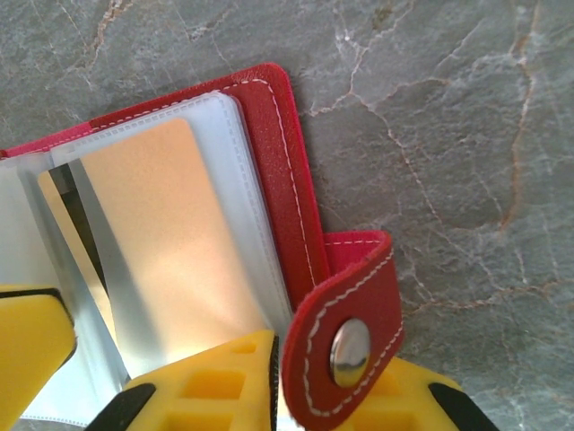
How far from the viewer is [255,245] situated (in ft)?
0.277

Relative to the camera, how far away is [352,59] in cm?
7.5

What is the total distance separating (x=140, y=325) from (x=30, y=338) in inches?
1.17

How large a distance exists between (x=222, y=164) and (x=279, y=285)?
3.2 cm

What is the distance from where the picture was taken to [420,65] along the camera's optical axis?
71 mm

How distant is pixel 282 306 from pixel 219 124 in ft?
0.151

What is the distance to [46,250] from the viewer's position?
110mm

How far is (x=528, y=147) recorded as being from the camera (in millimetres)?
69

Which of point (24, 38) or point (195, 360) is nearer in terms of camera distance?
point (195, 360)

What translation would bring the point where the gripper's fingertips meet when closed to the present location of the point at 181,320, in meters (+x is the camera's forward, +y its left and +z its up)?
(0.004, 0.031, 0.005)

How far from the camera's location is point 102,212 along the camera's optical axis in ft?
0.317

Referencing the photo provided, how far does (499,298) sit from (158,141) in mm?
87

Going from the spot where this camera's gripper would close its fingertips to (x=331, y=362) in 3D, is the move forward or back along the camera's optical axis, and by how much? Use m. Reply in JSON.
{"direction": "back", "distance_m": 0.042}

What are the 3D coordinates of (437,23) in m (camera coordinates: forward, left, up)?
(0.068, -0.029, 0.037)

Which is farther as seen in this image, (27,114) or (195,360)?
(27,114)

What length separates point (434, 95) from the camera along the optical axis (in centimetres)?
7.2

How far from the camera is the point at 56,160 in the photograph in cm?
9.9

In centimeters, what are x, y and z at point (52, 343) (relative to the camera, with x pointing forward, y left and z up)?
(8.2, 5.6, -3.1)

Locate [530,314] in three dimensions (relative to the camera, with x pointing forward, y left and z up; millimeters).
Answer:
(76, -53, -22)

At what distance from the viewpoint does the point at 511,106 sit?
0.222 ft

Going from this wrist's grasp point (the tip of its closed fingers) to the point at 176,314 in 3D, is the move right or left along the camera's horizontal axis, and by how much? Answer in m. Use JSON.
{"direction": "left", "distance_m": 0.032}

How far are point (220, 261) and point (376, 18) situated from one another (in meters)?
0.065

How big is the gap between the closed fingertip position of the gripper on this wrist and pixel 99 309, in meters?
0.061

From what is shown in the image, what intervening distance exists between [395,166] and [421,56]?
23mm
